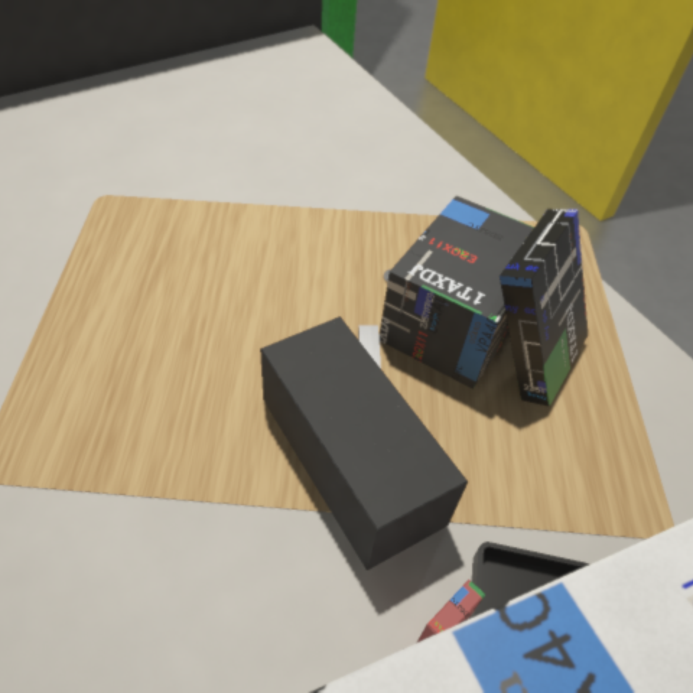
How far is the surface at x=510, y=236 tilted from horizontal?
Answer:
0 deg
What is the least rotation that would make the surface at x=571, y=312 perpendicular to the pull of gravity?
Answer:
66 deg
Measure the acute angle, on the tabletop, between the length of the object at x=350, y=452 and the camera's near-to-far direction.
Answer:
36 deg
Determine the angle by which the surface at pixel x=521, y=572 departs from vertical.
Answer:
90 deg
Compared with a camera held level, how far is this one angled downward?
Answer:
51 deg
